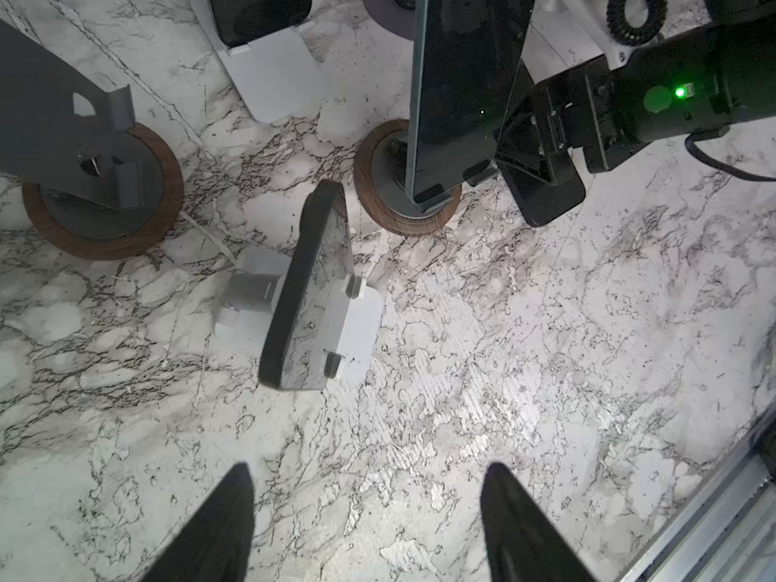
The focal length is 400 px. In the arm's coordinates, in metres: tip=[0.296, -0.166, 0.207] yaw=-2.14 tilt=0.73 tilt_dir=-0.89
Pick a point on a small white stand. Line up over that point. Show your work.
Small white stand: pixel (358, 318)
Spot straight below the gripper: (282, 399)
Error right in the picture ≈ 0.053 m
Error up in the picture ≈ 0.053 m
Picture right, in the arm's axes = (cos(yaw), sin(yaw)) = (cos(-2.14), sin(-2.14)) = (-0.539, -0.842)
Picture up, in the arm's axes = (-sin(yaw), cos(yaw)) = (0.842, -0.539)
Move = error right × picture right + error up × picture up = 0.053 × (-0.539, -0.842) + 0.053 × (0.842, -0.539) = (0.016, -0.073) m
Goal = tip + move = (0.296, -0.166) + (0.016, -0.073) = (0.312, -0.239) m
Length of the move = √(0.016² + (-0.073)²) = 0.075 m
Already lined up (within 0.02 m)? 0.075 ≥ 0.02, so no
